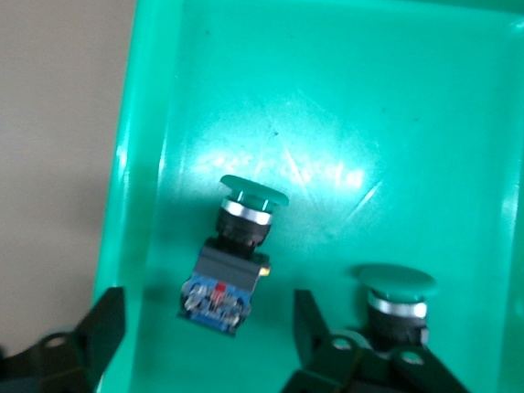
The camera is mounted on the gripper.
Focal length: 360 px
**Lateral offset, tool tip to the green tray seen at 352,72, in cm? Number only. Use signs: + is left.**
-8.3

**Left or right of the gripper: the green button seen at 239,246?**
right

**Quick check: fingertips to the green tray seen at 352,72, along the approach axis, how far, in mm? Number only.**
64

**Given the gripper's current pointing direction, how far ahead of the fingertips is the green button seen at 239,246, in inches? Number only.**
1.0

